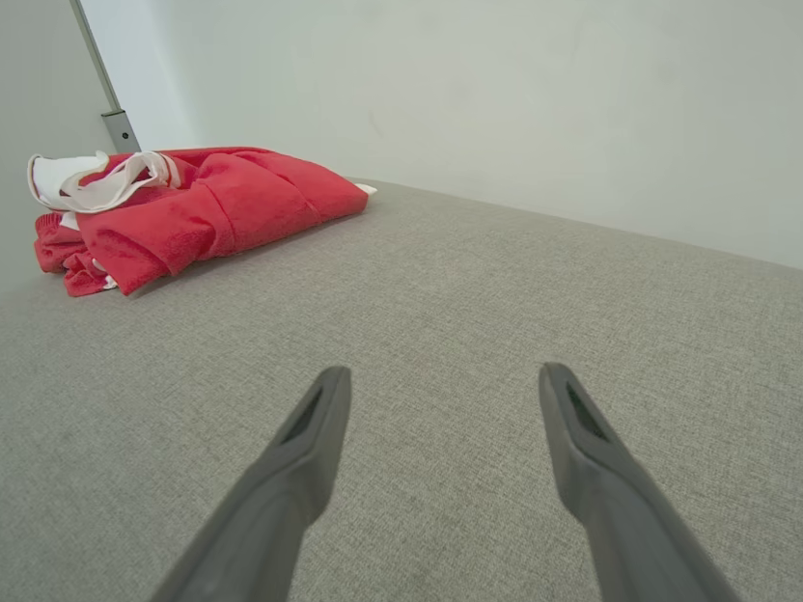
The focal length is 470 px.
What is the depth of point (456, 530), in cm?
18.2
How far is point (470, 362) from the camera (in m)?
0.249
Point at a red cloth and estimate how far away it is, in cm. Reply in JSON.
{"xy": [252, 196], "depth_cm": 36.1}
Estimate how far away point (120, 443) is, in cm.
24.1
